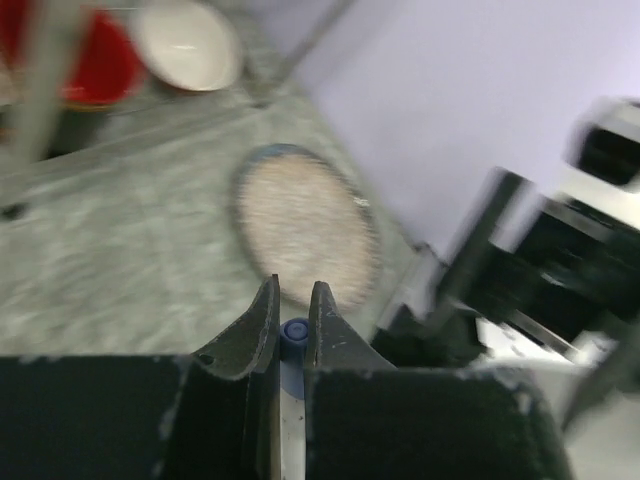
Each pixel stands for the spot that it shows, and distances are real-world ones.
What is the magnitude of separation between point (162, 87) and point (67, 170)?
6.88 inches

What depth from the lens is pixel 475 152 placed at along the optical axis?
0.685 metres

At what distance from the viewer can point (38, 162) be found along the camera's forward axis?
33.8 centimetres

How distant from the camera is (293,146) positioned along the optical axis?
620 millimetres

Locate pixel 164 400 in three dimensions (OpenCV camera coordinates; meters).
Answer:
(-0.013, 0.013, 0.032)

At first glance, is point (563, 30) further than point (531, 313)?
Yes

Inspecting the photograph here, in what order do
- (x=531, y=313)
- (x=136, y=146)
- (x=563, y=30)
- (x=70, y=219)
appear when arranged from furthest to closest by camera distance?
(x=563, y=30) → (x=136, y=146) → (x=70, y=219) → (x=531, y=313)

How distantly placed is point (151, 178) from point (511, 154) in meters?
0.565

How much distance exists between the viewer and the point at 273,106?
658 millimetres

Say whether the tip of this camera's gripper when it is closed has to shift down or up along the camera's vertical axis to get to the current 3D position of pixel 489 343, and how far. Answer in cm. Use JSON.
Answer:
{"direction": "down", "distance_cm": 11.3}

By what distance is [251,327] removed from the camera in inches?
3.75

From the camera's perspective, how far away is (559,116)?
1.969 ft

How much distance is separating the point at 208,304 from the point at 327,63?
52.1 centimetres

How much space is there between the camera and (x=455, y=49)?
0.624m

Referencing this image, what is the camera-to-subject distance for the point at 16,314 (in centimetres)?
32.2

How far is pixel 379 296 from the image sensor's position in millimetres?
652

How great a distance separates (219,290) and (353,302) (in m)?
0.209

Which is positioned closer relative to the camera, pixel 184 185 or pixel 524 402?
pixel 524 402

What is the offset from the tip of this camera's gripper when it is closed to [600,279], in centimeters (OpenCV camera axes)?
(18.4, 0.6, 9.5)

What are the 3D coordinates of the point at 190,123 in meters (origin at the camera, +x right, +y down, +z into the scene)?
(-0.171, -0.159, 0.519)

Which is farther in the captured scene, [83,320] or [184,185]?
[184,185]

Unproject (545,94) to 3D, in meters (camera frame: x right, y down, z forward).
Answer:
(0.348, -0.227, 0.594)

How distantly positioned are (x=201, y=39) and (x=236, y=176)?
17.5cm

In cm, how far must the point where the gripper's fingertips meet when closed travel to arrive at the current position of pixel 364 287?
46.8

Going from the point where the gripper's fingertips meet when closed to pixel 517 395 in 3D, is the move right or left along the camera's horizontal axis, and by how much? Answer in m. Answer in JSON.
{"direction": "right", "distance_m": 0.022}

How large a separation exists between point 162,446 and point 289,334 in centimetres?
6.6

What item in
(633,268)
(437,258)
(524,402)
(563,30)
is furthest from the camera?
(437,258)
